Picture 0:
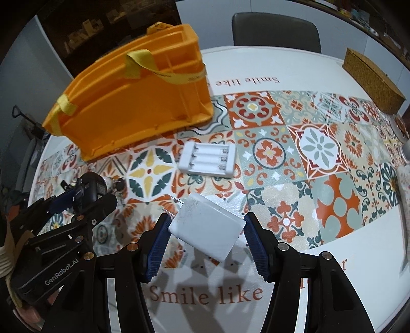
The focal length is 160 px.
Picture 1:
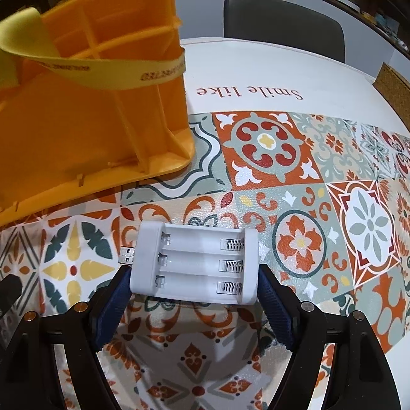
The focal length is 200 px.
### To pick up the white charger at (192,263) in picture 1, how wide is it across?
5 centimetres

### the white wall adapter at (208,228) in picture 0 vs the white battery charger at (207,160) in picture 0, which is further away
the white battery charger

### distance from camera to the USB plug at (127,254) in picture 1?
13 centimetres

